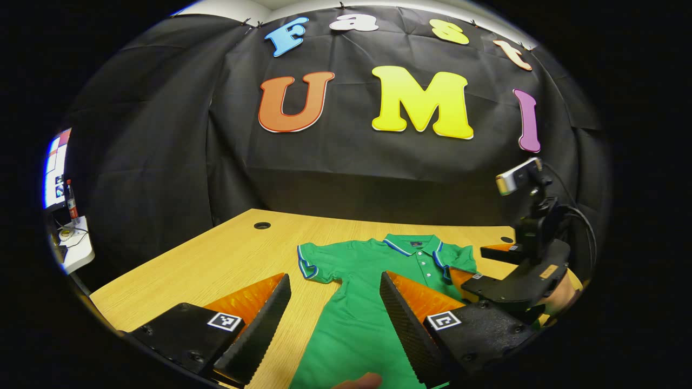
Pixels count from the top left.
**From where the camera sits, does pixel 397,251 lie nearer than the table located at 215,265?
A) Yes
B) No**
B

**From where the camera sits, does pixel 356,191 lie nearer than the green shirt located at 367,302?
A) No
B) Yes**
A

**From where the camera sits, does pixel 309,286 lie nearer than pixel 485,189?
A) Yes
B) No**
A

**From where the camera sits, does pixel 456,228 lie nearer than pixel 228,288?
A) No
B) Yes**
A

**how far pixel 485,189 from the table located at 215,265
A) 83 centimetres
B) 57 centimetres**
A

